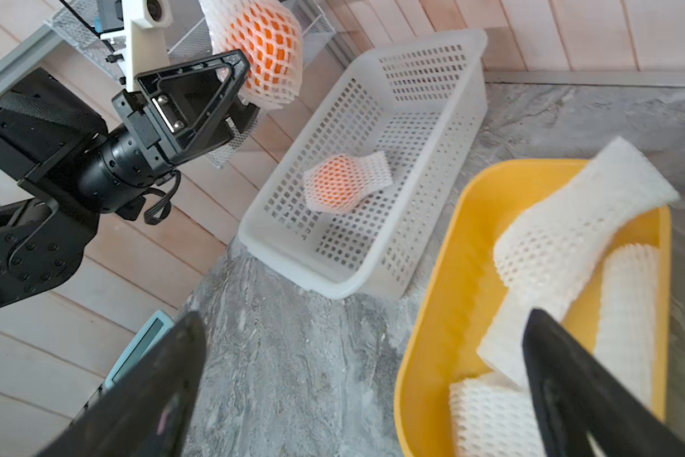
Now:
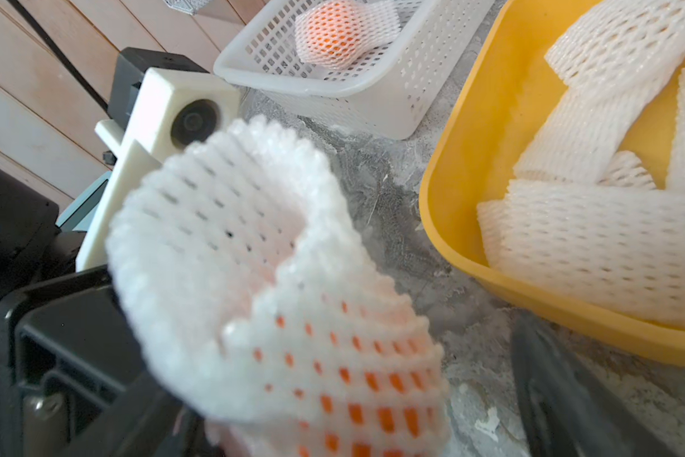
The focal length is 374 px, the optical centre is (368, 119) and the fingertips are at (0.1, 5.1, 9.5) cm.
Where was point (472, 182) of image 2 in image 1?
[446, 361]
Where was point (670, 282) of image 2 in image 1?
out of view
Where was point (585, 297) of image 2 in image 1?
out of view
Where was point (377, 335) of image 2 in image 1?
out of view
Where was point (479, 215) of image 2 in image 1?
[450, 398]
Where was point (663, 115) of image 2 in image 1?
[588, 309]
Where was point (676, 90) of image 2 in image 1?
[598, 287]
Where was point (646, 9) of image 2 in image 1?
[555, 236]
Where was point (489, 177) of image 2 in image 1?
[461, 352]
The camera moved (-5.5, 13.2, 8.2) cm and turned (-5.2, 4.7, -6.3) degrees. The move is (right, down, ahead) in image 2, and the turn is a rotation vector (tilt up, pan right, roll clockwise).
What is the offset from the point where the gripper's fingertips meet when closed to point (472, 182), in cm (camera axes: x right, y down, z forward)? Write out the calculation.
In image 1: (446, 361)
Lens distortion: small, but non-square pixels can throw off triangulation
Depth ≈ 25.9 cm
Right of the camera ≈ 7.3 cm
Down from the camera ≈ 4.1 cm
Offset = (right, down, depth) - fingertips = (7.3, 4.1, 25.9) - (0.1, 5.1, 9.5) = (7.2, -1.0, 16.4) cm
If I closed now, would that point be between the fingertips? no
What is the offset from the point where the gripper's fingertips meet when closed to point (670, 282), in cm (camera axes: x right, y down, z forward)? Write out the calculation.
In image 1: out of view, so can't triangulate
Depth ≈ 17.7 cm
Right of the camera ≈ 14.4 cm
Down from the camera ≈ 7.2 cm
Offset = (right, down, depth) - fingertips = (14.4, 7.2, 17.7) - (0.1, 5.1, 9.5) = (14.3, 2.1, 8.2) cm
If I closed now, would that point be between the fingertips? no
